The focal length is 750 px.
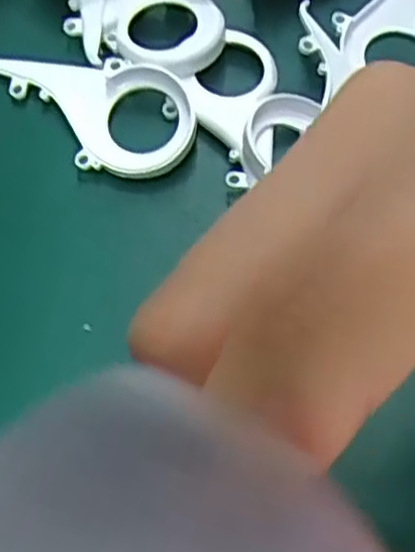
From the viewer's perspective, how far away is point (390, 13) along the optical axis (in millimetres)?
338

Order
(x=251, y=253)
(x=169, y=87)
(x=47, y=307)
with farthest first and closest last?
1. (x=169, y=87)
2. (x=47, y=307)
3. (x=251, y=253)

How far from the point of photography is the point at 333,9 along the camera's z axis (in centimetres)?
33.1

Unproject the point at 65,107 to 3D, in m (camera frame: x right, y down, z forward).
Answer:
(-0.056, -0.066, 0.316)

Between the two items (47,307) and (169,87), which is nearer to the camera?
(47,307)

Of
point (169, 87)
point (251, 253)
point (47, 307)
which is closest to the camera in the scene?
point (251, 253)

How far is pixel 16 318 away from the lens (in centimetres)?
27.8

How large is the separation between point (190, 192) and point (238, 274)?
0.204 metres

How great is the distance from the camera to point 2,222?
29.9cm

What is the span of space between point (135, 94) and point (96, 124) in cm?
2.3

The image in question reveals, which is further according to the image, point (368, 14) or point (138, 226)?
point (368, 14)

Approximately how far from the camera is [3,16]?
345mm

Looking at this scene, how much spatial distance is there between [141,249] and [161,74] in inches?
2.83

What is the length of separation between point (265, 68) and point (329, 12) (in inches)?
1.53

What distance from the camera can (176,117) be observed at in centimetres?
31.5

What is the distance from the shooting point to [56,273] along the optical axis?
28.7 cm

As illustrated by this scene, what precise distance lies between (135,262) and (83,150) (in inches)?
1.99

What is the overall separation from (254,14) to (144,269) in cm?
13.1

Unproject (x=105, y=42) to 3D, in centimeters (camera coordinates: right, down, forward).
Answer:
(-4.1, -9.5, 33.1)

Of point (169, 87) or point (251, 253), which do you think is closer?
point (251, 253)

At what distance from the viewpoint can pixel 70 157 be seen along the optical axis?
30.6 cm

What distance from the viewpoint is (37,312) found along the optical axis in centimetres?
27.9

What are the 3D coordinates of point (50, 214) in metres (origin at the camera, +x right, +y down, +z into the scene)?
(-0.059, -0.023, 0.298)
